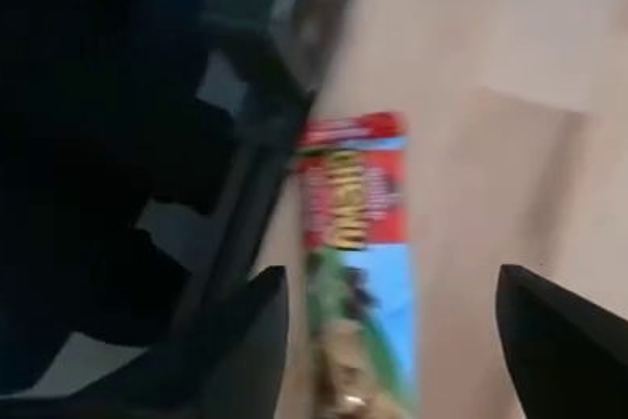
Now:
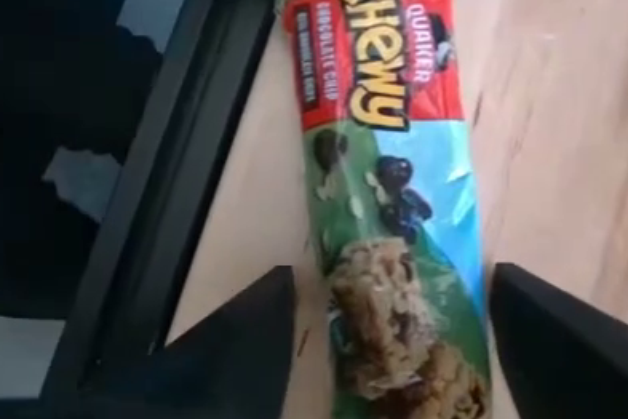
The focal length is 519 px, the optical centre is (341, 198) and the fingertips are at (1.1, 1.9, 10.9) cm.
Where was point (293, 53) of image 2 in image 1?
[297, 194]
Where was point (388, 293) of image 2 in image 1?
[343, 354]
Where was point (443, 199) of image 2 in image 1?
[389, 295]
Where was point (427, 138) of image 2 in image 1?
[379, 255]
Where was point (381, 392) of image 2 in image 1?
[338, 416]
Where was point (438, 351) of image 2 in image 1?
[376, 393]
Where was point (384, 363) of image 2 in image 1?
[336, 398]
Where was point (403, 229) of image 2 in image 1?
[359, 313]
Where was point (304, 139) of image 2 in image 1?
[301, 251]
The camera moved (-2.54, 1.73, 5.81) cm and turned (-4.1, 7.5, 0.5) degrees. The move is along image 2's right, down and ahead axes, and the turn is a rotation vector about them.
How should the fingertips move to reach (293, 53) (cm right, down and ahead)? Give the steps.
Same point in image 1: (297, 194)
Lens distortion: small
Without the rotation = (297, 194) rotated by (4.1, -7.5, -0.5) degrees = (227, 157)
Shift in y = 157 - 53 = 104 px
Pixels from centre = 157 - 198 = -41 px
Depth = (focal length · move down - pixels from centre · move ahead) / shift = (519 · 1.73 - (-41) · 5.81) / 104 = (897.87 - (-238.21)) / 104 = 1136.08 / 104 = 10.9 cm
Right of the camera = (x - centre x) · depth / focal length = (293 - 341) · 10.9 / 519 = -1.0 cm
Down from the camera = (y - centre y) · depth / focal length = (53 - 198) · 10.9 / 519 = -3.0 cm
Offset = (right, down, depth) - fingertips = (-1.0, -3.0, 10.9) - (1.1, 1.9, 10.9) = (-2.1, -4.9, 0.0) cm
Between the fingers? no
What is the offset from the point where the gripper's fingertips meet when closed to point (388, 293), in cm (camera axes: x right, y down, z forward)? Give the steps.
Same point in image 1: (343, 354)
Lens distortion: small
Without the rotation = (343, 354) rotated by (4.1, -7.5, -0.5) degrees = (276, 316)
Shift in x = 276 - 388 = -112 px
Pixels from centre = 276 - 341 = -65 px
Depth = (focal length · move right - pixels from centre · move ahead) / shift = (519 · (-2.54) - (-65) · 5.81) / (-112) = (-1318.26 - (-377.65)) / (-112) = -940.61 / (-112) = 8.4 cm
Right of the camera = (x - centre x) · depth / focal length = (388 - 341) · 8.4 / 519 = 0.8 cm
Down from the camera = (y - centre y) · depth / focal length = (293 - 198) · 8.4 / 519 = 1.5 cm
Offset = (right, down, depth) - fingertips = (0.8, 1.5, 8.4) - (1.1, 1.9, 10.9) = (-0.3, -0.4, -2.5) cm
Between the fingers? maybe
